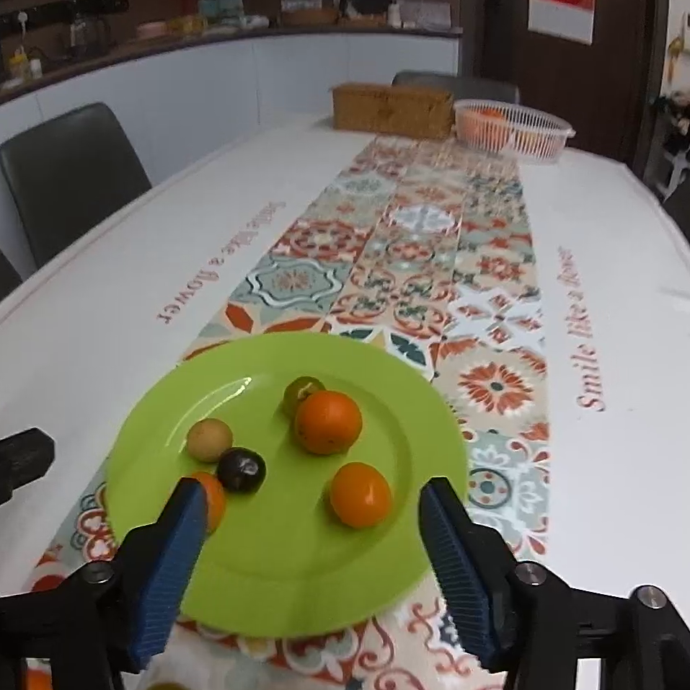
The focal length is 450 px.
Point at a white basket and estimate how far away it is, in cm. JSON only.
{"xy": [505, 128], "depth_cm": 72.6}
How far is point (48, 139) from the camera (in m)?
0.820
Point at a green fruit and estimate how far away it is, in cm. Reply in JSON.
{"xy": [305, 386], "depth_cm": 28.4}
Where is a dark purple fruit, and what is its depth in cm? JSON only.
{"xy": [241, 470], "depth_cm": 24.4}
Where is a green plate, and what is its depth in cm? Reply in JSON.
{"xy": [280, 568], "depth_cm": 22.0}
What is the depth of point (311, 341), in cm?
33.0
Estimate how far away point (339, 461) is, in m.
0.270
